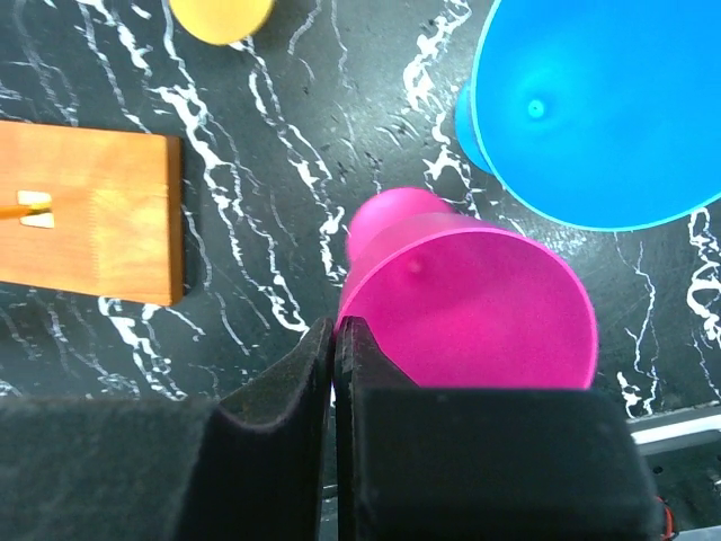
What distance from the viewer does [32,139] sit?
30.2 cm

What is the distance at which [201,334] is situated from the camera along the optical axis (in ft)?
1.130

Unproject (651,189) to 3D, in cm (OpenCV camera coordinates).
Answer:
(8.8, -2.6, 13.3)

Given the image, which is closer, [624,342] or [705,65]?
[705,65]

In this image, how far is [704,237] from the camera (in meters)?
0.267

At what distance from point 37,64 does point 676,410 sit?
504 millimetres

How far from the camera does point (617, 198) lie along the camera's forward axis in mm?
139

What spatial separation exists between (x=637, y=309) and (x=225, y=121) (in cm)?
29.9

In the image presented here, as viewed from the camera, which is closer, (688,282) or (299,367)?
(299,367)

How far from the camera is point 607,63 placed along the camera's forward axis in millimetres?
176

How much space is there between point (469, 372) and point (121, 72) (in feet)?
0.988

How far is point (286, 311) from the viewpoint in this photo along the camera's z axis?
1.074ft

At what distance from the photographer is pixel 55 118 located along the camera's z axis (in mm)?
318

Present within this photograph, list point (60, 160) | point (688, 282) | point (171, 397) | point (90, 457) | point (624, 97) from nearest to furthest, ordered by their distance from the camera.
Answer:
point (90, 457) < point (624, 97) < point (688, 282) < point (60, 160) < point (171, 397)

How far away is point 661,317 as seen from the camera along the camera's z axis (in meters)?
0.284

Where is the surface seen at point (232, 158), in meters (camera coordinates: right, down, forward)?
(-0.088, -0.080, 0.304)

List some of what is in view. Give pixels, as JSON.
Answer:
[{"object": "blue glass", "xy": [597, 114]}]

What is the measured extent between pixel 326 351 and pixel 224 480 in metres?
0.078
